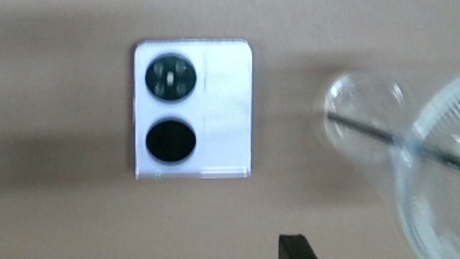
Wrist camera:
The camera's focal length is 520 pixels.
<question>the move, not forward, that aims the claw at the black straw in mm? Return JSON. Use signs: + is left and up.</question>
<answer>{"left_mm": -122, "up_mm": 16}</answer>
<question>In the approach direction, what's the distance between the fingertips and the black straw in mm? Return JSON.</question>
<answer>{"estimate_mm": 41}</answer>
